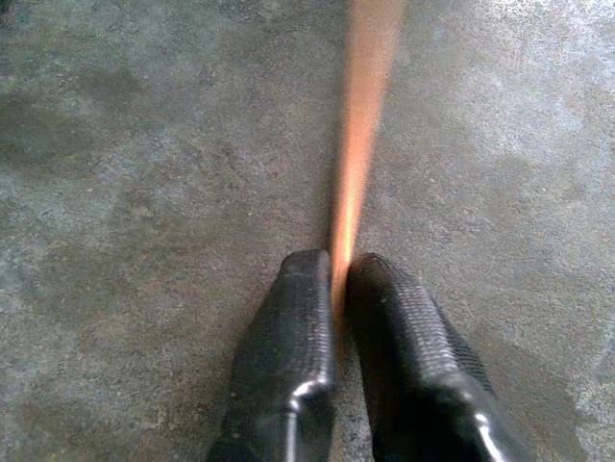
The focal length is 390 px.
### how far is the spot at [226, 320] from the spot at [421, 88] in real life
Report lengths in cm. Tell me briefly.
approx 9.1 cm

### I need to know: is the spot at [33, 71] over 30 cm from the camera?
no

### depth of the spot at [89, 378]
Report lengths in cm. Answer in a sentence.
I'd estimate 9.5 cm.

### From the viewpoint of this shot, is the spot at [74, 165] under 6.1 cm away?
no

